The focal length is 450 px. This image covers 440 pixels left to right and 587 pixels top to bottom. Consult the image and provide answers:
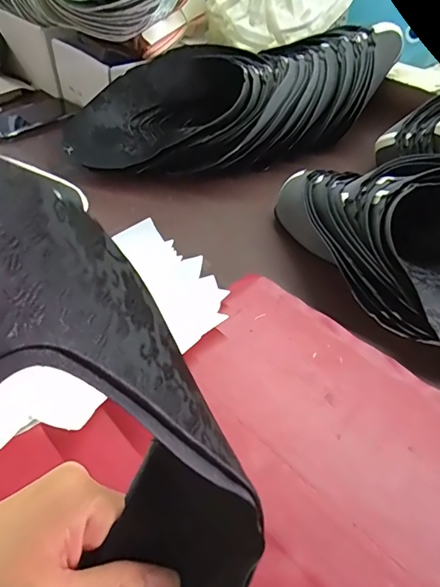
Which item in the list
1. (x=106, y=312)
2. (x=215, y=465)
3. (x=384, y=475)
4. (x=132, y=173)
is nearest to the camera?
(x=106, y=312)

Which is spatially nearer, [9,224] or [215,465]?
[9,224]

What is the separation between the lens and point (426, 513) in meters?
0.274

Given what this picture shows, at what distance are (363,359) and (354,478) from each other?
0.099m

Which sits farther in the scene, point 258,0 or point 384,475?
point 258,0

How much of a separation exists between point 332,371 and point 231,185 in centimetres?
31.1

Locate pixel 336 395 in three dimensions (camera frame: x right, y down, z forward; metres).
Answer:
(0.087, 0.076, 0.333)

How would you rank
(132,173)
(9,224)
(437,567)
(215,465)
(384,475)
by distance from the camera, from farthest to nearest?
1. (132,173)
2. (384,475)
3. (437,567)
4. (215,465)
5. (9,224)

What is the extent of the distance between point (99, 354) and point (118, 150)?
0.487 m

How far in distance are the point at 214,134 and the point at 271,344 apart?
296 mm

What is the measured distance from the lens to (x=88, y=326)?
138 millimetres

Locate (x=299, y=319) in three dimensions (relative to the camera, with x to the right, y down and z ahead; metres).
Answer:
(0.068, 0.023, 0.385)

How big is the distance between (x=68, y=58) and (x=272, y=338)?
610 mm

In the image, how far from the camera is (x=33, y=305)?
12.3cm

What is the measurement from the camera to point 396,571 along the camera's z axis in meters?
0.249

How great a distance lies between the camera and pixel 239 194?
0.568 metres

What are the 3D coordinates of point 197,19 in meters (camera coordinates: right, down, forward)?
(-0.034, -0.424, 0.696)

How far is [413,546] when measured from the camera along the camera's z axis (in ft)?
0.851

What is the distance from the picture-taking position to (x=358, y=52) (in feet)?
1.962

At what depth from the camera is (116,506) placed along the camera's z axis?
20.4 cm

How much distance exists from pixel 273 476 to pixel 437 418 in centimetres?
12.6

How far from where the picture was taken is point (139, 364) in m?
0.152

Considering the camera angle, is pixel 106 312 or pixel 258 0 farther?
pixel 258 0
